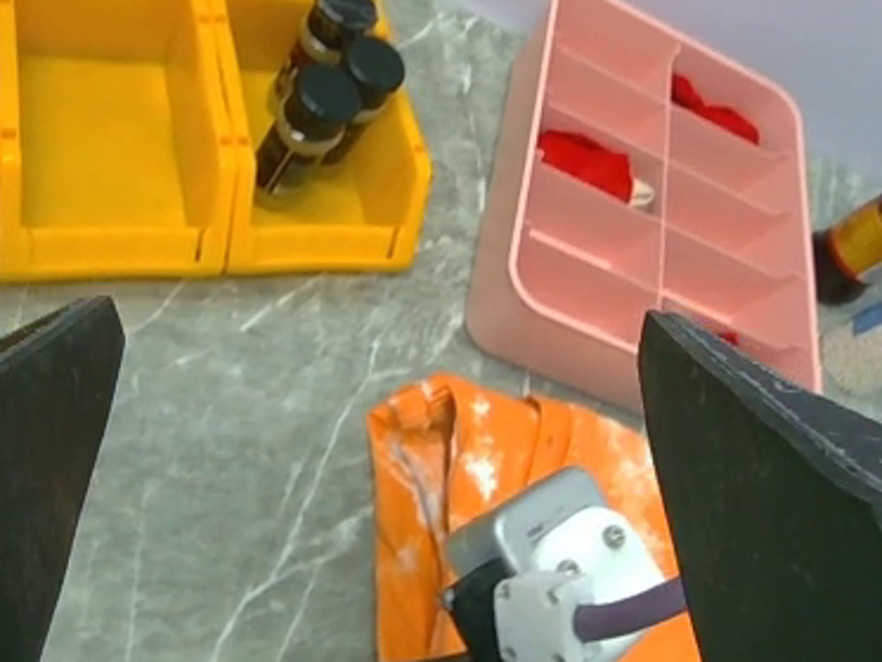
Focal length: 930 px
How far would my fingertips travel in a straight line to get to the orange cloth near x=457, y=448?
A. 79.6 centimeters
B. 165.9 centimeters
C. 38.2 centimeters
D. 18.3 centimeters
C.
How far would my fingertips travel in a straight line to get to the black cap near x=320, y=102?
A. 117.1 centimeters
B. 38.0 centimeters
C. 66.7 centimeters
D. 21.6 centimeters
B.
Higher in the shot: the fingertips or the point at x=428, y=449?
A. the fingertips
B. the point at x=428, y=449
A.
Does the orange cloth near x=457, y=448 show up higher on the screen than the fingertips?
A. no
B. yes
A.
